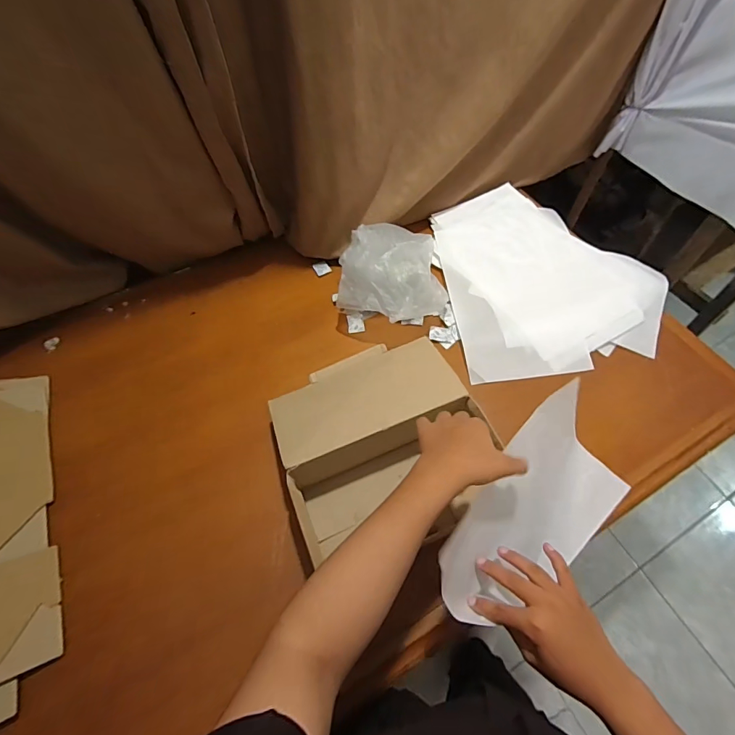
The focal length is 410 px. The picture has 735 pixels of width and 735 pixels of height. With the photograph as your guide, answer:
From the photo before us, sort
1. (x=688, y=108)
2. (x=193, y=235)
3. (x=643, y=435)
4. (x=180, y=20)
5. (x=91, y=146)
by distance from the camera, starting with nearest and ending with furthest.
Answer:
(x=180, y=20), (x=91, y=146), (x=643, y=435), (x=193, y=235), (x=688, y=108)

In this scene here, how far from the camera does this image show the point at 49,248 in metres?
0.72

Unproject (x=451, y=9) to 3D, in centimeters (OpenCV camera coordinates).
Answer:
(12.7, -53.6, 59.2)

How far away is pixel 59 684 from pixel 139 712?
9.7cm

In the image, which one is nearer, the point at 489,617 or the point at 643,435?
the point at 489,617

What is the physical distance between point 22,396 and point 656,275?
113.6 cm

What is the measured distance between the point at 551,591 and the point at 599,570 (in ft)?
3.40

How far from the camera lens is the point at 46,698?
50.4 cm

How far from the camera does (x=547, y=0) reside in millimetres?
635

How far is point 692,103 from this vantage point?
85.2 cm

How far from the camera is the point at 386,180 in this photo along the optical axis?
0.76 meters

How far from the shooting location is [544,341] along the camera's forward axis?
2.343 ft

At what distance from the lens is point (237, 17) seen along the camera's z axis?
514 millimetres

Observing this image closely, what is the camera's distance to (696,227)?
4.243 feet

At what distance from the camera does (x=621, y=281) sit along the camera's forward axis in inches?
29.48

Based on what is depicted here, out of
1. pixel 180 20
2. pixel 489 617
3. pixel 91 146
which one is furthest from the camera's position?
pixel 91 146

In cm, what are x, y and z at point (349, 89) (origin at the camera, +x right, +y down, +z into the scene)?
(-2.4, -39.2, 56.9)

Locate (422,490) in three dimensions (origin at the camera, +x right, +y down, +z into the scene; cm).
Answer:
(5.2, 11.4, 38.9)

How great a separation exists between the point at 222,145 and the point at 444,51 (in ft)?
1.25

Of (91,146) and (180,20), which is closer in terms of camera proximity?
(180,20)

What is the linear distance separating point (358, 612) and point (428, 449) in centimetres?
16.0

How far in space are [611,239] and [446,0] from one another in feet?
5.07

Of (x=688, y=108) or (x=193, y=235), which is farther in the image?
(x=688, y=108)
